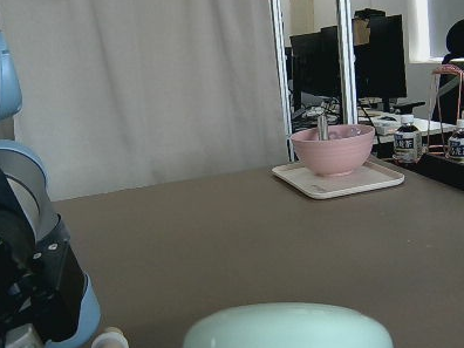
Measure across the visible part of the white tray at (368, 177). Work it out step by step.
Actual span ≈ 25.7 cm
Edge pixels: (285, 180), (402, 180)
Span in the image = 402 - 285 = 117 px
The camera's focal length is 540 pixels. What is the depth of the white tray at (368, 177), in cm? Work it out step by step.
Distance = focal length * actual span / span in the image = 540 * 25.7 / 117 = 118.6 cm
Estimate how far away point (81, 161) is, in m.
1.927
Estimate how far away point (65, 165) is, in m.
1.919
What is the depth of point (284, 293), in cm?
71.6
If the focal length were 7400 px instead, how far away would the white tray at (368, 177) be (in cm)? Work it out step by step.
Distance = focal length * actual span / span in the image = 7400 * 25.7 / 117 = 1625.5 cm
